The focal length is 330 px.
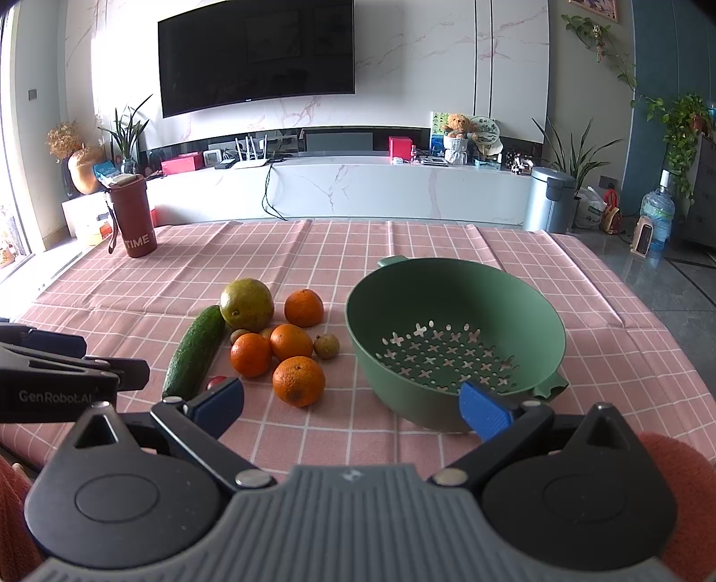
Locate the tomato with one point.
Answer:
(215, 381)

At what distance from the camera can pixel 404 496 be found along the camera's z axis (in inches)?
1.97

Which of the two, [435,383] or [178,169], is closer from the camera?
[435,383]

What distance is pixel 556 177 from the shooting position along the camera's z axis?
4.249ft

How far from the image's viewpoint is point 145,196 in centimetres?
53.9

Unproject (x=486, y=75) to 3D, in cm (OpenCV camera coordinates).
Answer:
(77.0, -131.3, 151.3)

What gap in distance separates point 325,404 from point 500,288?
21.7 centimetres

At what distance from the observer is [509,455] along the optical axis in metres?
0.061

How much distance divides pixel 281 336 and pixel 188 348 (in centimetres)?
9.7

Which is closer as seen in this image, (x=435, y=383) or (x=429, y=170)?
(x=435, y=383)

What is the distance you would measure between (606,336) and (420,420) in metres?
0.310

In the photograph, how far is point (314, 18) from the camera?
1.304 meters

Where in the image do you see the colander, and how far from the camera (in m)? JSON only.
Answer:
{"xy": [452, 345], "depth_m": 0.359}

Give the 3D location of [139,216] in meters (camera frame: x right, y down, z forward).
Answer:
(-0.414, -0.166, 0.538)

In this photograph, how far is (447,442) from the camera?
25.7 cm

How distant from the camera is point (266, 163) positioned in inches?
68.30

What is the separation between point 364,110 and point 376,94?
0.382 ft

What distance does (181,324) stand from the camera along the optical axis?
392mm

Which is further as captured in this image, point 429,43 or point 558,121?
point 558,121
